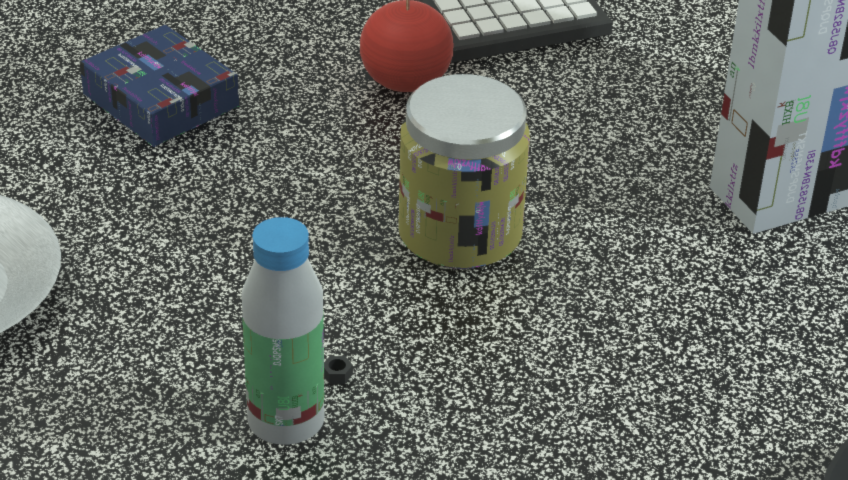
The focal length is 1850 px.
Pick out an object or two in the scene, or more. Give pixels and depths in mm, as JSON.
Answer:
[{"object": "jar", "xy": [463, 171], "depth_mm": 1132}, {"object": "bottle", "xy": [283, 335], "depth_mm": 1010}]

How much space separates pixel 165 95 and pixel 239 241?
139mm

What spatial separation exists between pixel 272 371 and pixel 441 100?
22.5cm

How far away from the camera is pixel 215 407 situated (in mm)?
1086

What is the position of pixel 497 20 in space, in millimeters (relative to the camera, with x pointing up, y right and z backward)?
(165, 55, -1387)

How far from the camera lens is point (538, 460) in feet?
3.476

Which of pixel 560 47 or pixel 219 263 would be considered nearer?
pixel 219 263

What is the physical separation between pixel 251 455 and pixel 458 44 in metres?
0.427

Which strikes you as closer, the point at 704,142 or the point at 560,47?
the point at 704,142

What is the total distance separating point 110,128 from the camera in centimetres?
129.7

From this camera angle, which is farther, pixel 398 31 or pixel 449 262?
pixel 398 31

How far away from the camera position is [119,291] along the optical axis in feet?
3.817

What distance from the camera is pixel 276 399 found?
1.041 metres

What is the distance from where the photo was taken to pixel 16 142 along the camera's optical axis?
1.282m

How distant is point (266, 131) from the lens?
1.299 meters

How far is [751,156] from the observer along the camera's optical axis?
120.1 cm

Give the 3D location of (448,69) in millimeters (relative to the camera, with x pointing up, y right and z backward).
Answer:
(126, 18, -1365)

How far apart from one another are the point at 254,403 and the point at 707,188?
379 millimetres
